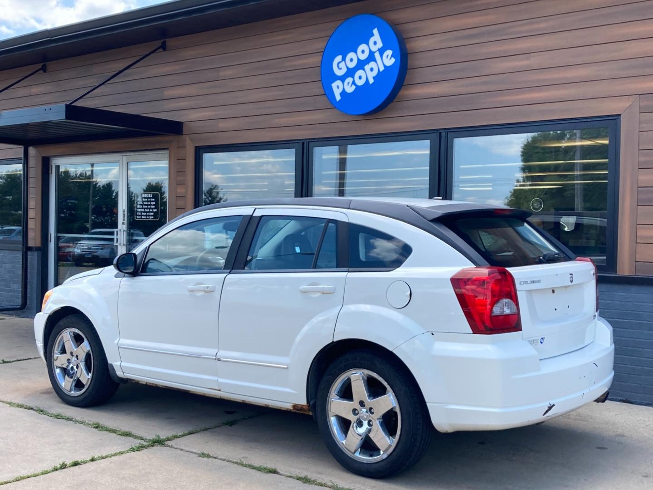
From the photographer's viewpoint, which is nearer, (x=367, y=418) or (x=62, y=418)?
(x=367, y=418)

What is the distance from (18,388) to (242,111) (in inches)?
169

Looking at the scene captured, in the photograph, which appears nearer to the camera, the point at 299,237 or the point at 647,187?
the point at 299,237

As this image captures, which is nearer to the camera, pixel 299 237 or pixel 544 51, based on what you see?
pixel 299 237

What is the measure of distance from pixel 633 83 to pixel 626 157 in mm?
671

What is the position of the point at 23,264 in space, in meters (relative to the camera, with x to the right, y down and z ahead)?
(-4.67, 0.30, 11.02)

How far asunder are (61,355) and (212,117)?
4281 millimetres

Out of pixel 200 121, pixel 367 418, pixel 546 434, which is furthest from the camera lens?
pixel 200 121

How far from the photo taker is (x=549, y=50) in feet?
22.5

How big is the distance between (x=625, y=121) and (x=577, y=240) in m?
1.16

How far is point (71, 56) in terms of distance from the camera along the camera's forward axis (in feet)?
36.0

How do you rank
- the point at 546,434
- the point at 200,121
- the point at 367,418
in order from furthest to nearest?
the point at 200,121 > the point at 546,434 > the point at 367,418

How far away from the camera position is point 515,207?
7203mm

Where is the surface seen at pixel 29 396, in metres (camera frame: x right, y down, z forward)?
(-2.58, 1.31, 6.21)

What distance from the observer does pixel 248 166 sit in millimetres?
9062

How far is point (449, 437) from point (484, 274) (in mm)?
1746

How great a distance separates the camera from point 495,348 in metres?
3.86

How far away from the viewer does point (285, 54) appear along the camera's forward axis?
28.5 ft

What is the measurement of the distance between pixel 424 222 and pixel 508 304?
2.35 feet

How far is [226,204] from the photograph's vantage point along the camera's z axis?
5324 millimetres

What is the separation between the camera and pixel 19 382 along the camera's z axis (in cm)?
673

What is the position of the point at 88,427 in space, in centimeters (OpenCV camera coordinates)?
(-176, 135, 529)

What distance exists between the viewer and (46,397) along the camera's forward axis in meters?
6.16
